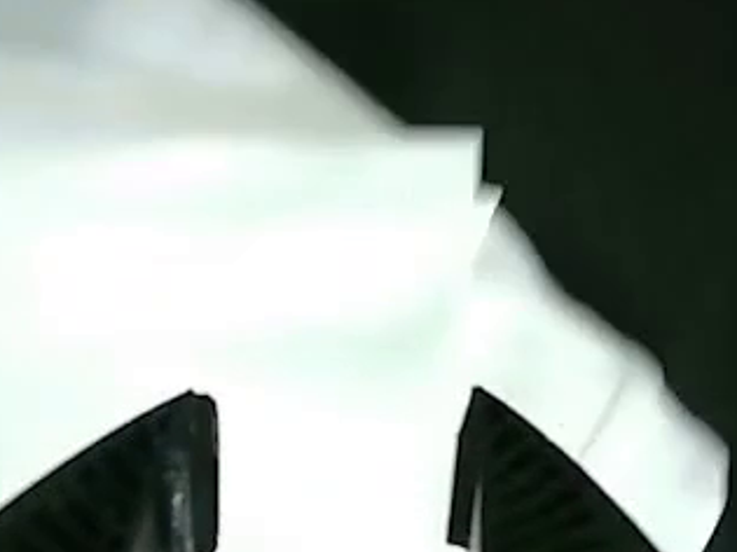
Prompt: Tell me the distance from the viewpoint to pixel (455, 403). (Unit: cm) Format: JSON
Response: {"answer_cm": 21.3}

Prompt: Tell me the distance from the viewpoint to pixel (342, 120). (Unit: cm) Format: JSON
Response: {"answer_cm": 19.9}

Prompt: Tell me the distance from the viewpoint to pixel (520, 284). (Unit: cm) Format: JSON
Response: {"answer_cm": 21.0}

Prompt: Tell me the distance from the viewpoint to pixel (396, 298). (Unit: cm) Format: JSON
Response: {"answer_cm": 20.7}

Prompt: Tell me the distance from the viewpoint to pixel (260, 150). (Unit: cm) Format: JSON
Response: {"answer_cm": 19.8}

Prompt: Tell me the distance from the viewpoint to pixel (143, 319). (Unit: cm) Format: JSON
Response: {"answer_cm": 20.1}

